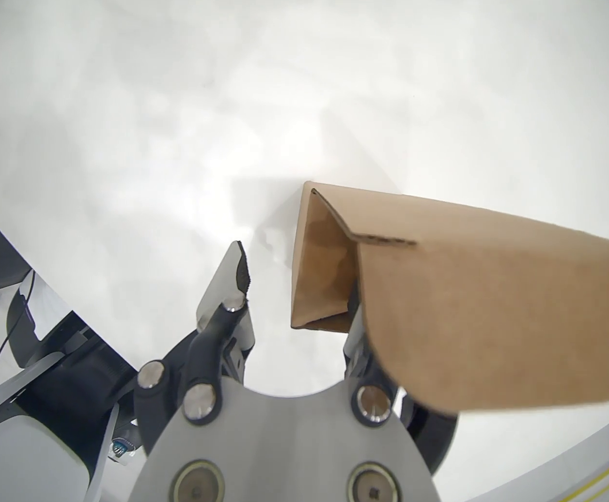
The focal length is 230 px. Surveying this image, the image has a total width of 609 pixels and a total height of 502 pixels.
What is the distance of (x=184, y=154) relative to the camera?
0.180 m

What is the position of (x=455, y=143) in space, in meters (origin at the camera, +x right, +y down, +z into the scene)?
(0.119, -0.085, 0.180)

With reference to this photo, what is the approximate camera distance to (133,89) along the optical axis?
0.164m

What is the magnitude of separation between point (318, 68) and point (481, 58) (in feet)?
0.407

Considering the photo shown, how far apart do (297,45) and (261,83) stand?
38 millimetres

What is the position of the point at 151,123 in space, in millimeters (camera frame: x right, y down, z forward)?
(-123, -101, 172)

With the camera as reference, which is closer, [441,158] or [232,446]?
[232,446]

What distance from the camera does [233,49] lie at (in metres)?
0.158

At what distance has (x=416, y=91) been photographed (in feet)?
0.551

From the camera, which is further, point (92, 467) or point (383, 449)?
point (92, 467)

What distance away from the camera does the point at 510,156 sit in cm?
18.3

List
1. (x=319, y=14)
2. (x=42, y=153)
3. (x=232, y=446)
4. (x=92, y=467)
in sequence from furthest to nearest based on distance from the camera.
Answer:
(x=92, y=467) > (x=42, y=153) > (x=319, y=14) > (x=232, y=446)

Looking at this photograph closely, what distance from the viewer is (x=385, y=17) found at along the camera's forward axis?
15.2 centimetres

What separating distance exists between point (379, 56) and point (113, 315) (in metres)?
0.333

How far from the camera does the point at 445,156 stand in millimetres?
183

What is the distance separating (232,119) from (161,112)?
0.186 feet

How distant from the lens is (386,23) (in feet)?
0.504

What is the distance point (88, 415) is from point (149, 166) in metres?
0.660

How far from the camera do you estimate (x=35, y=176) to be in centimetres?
18.2

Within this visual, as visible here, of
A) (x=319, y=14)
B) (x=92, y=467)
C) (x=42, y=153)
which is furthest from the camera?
(x=92, y=467)

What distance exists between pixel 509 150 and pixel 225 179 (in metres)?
0.235

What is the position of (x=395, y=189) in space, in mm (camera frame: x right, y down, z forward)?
(73, -50, 191)
